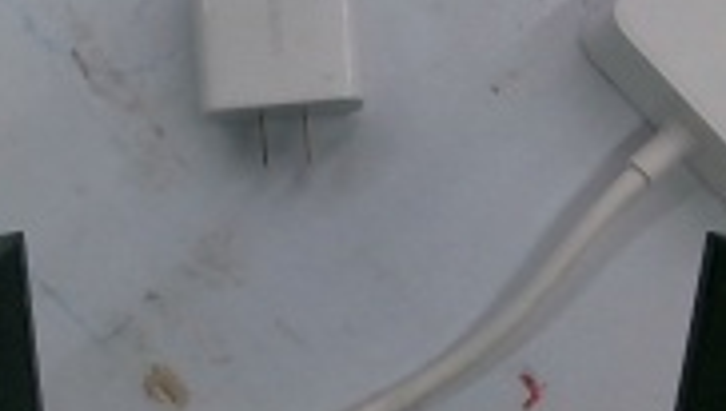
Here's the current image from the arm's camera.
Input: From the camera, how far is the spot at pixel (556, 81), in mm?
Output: Roughly 277 mm from the viewpoint.
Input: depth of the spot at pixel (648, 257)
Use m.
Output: Roughly 0.273 m from the viewpoint.
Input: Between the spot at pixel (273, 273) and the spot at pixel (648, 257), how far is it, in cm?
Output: Just about 11.5 cm.
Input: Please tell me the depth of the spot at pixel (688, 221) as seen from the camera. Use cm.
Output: 27.5 cm or so.
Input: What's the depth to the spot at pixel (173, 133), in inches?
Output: 10.6 in from the camera.
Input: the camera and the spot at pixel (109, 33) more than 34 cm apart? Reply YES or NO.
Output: NO
